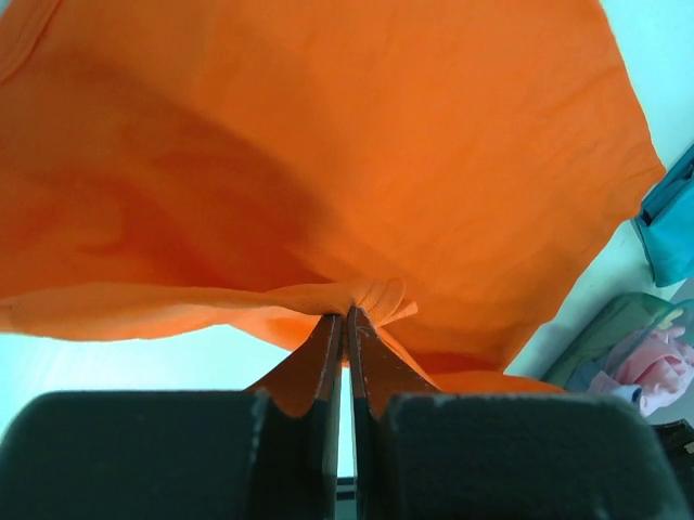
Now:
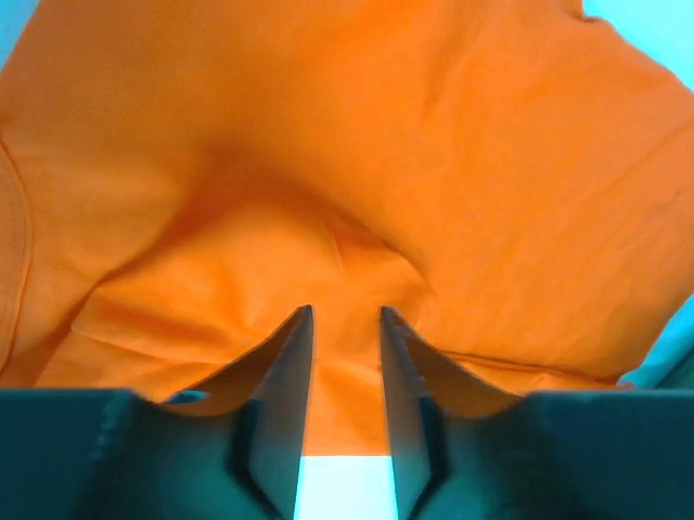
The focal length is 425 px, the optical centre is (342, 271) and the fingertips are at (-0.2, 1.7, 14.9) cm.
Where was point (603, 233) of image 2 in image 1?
[543, 156]
